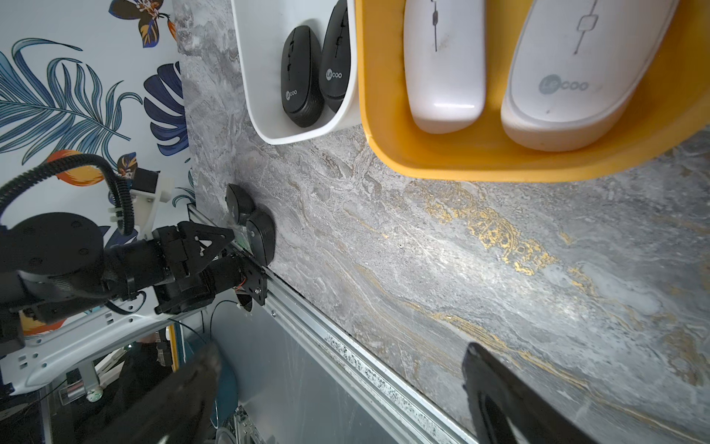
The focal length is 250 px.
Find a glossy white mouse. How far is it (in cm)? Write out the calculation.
Position in the image: (445, 25)
Endpoints: (404, 67), (485, 66)
Span in pixels = √((485 - 404)² + (67 - 66)²) = 81 px
Actual span ≈ 5.3 cm
Distance from the camera = focal length · actual span / span in pixels = 250 · 5.3 / 81 = 16.4 cm
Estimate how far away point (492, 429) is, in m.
0.08
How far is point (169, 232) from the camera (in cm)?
31.9
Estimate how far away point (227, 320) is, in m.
0.65
